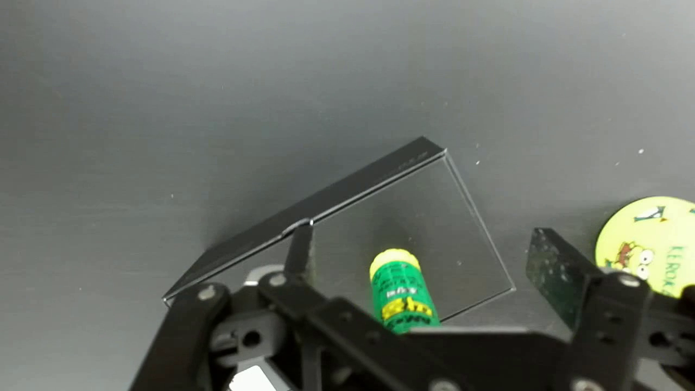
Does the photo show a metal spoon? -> No
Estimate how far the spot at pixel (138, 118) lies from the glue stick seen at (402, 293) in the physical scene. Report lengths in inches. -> 9.4 inches
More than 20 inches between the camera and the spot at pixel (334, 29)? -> No
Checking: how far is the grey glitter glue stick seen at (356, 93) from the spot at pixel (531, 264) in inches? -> I can't answer that: there isn't a grey glitter glue stick in the photo.
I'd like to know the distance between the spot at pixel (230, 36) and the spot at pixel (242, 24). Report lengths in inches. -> 0.5 inches
